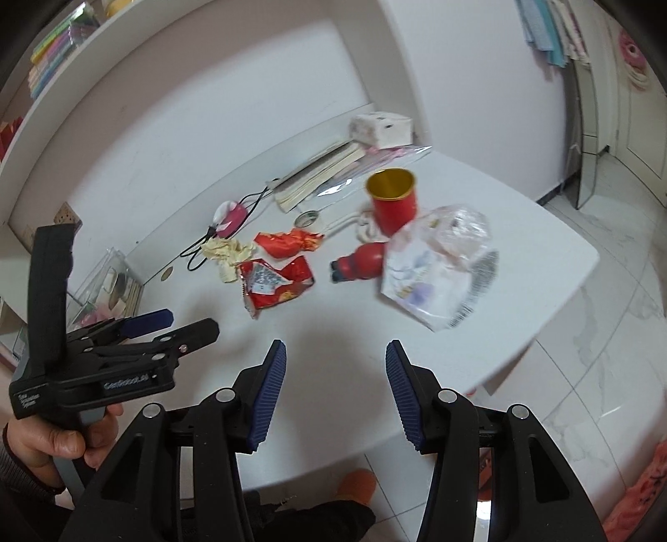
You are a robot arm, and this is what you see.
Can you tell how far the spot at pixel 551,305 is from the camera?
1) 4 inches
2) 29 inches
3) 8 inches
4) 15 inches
3
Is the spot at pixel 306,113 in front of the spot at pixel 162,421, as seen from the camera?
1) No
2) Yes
1
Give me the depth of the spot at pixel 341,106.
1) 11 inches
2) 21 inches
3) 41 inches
2
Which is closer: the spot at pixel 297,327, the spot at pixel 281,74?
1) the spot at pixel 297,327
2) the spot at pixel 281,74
1
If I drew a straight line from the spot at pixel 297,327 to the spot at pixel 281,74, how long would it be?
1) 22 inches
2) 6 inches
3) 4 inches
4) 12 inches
1
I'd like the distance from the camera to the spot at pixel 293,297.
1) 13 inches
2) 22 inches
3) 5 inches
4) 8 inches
1
